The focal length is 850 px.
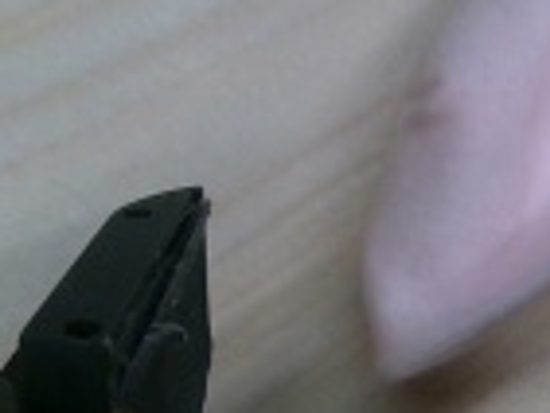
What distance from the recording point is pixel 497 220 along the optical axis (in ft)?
0.354

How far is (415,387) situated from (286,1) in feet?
0.219

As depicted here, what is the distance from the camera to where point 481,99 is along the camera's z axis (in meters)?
0.110

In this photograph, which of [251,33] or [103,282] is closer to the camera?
[103,282]

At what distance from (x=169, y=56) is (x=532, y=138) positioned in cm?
6.0

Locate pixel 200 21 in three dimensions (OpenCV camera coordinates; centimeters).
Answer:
(-1.2, -3.0, 14.1)

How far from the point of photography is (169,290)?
0.086 meters

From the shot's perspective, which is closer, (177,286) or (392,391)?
(177,286)

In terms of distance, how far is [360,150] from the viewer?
137mm

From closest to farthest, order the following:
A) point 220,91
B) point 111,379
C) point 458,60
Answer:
point 111,379
point 458,60
point 220,91

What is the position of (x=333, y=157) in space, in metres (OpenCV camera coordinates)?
(0.010, -0.008, 0.136)

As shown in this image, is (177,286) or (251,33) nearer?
(177,286)

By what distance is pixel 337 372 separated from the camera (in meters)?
0.127

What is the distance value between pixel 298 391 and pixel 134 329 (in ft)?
0.176

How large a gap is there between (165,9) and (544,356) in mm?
83

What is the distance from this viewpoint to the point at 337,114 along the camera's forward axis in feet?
0.453

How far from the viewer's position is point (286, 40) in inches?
5.56

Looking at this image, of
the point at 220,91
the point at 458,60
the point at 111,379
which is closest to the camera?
the point at 111,379

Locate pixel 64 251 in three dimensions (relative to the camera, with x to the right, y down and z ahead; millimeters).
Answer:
(-31, 7, 130)

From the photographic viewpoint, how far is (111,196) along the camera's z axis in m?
0.132

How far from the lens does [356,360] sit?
12.7 centimetres

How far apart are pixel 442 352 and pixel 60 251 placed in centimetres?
5.9
